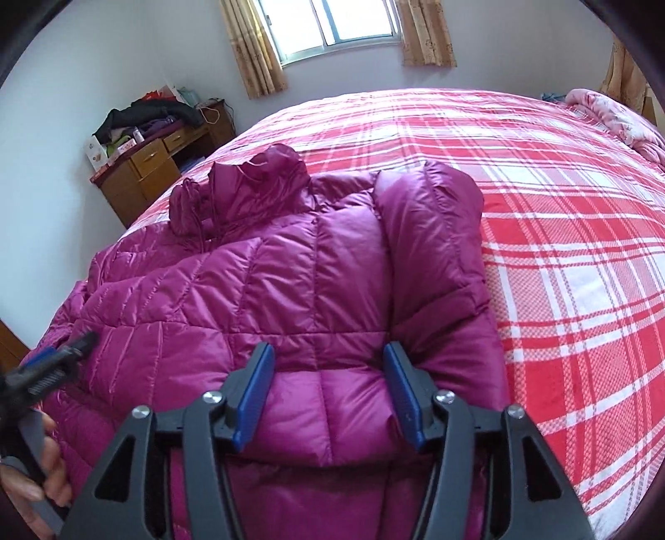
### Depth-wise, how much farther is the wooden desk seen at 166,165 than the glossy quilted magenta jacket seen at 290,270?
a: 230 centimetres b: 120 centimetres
b

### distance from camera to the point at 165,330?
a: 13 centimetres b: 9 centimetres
a

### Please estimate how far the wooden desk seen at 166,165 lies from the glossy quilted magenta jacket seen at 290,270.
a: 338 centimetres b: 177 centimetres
b

